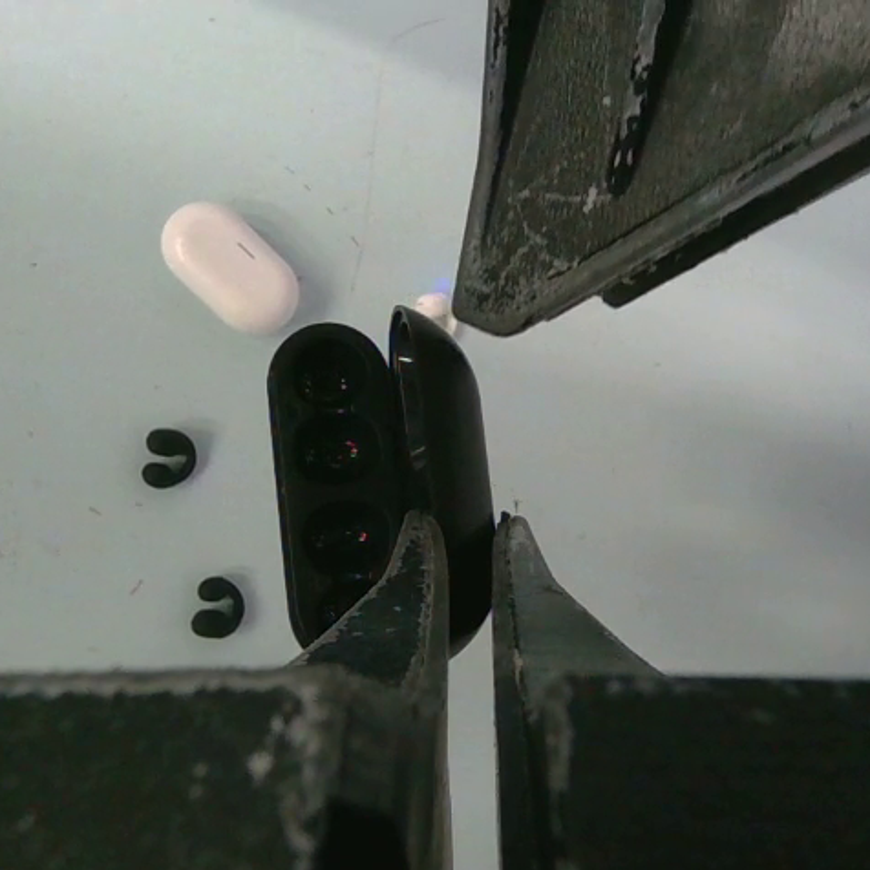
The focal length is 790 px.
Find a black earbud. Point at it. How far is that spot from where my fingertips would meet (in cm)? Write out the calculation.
Where the fingertips would meet: at (475, 532), depth: about 14.9 cm
Black earbud: at (216, 622), depth: about 34.9 cm
Forward = object depth - fingertip depth = 34.9 - 14.9 = 20.0 cm
Right of the fingertips: about -11.6 cm
Down from the fingertips: about 6.3 cm
Total distance = sqrt(forward^2 + right^2 + down^2) = sqrt(20.0^2 + (-11.6)^2 + 6.3^2) = 24.0 cm
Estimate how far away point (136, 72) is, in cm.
36.3
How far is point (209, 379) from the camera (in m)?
0.364
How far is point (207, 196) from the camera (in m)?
0.371
